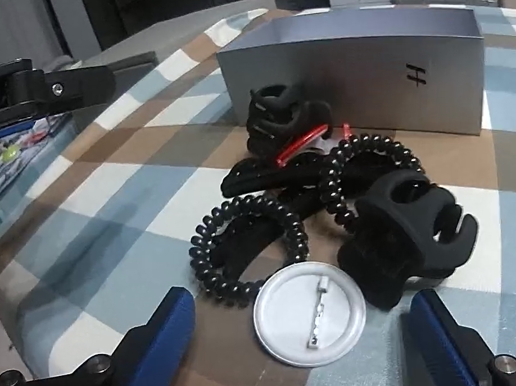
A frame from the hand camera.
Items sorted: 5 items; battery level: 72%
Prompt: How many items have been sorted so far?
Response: So far, 5 items have been sorted.

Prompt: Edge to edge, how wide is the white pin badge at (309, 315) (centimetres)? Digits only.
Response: 4.2

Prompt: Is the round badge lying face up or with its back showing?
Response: It is lying with its back showing, so the pin is visible.

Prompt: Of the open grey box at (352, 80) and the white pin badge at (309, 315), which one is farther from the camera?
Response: open grey box

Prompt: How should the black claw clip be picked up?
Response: Grip it gently around its body and avoid forcing its curved teeth, so that they don't snap.

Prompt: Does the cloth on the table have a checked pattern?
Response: Yes, the cloth has a checked pattern.

